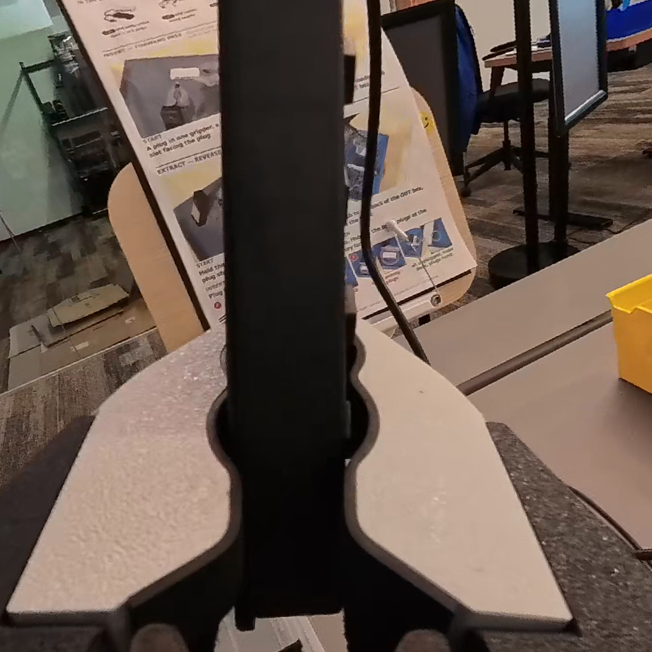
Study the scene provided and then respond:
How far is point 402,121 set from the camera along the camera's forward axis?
0.54 metres

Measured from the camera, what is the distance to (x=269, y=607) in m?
0.09

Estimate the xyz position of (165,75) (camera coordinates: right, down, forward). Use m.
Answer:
(-0.152, -0.229, 0.485)

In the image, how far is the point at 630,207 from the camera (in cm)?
276.0

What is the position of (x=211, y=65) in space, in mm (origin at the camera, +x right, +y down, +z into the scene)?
(-112, -243, 499)

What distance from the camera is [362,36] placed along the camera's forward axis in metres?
0.54

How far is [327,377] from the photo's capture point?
8.8 centimetres

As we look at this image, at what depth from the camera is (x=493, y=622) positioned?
0.06 meters

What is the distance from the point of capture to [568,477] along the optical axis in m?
0.48

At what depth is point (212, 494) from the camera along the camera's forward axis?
0.248 feet

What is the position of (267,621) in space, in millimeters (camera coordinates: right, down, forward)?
(-50, 243, 401)

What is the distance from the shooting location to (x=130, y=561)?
0.07 metres
